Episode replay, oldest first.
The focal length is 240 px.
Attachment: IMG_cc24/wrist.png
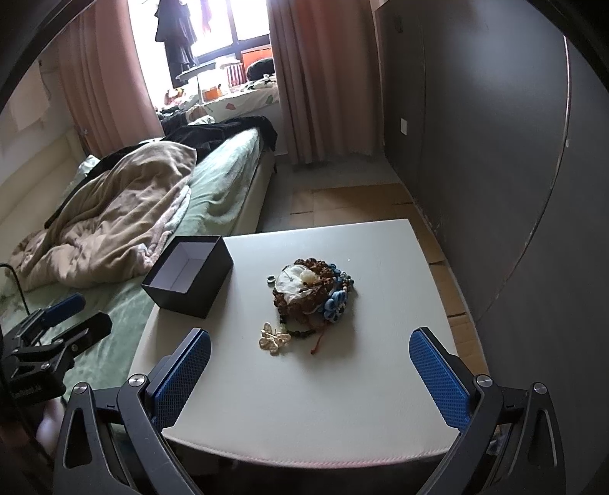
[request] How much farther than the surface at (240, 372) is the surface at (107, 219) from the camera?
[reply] 10.1 in.
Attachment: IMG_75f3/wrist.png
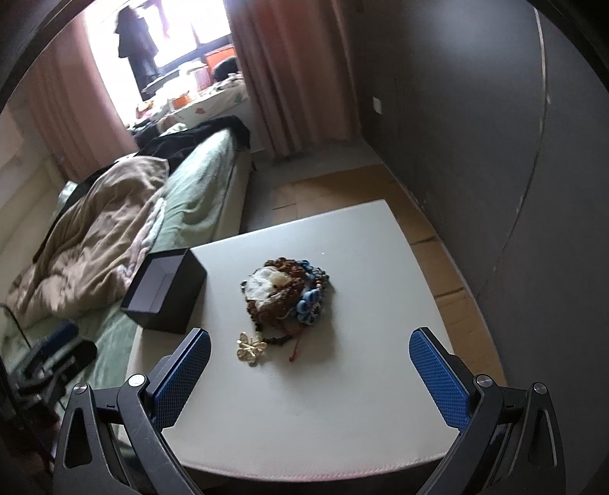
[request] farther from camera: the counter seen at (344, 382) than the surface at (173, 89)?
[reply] No.
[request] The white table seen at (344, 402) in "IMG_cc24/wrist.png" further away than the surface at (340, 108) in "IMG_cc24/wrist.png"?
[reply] No.
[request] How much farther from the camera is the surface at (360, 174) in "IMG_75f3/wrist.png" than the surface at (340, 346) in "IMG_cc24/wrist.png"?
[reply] 40.3 in.
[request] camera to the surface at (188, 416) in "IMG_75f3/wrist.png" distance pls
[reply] 7.8 in.
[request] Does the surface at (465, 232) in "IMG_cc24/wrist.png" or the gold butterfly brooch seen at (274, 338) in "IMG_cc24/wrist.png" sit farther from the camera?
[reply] The surface at (465, 232) in "IMG_cc24/wrist.png".
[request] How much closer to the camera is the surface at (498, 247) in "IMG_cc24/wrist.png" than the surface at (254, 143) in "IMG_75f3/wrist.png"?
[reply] 43.7 in.
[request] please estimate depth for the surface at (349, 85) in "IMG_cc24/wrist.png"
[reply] 49.0 in.
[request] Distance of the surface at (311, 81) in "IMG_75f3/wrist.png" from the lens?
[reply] 49.0 in.
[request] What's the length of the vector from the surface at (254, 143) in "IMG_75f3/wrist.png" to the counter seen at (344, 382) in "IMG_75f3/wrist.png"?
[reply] 67.9 in.
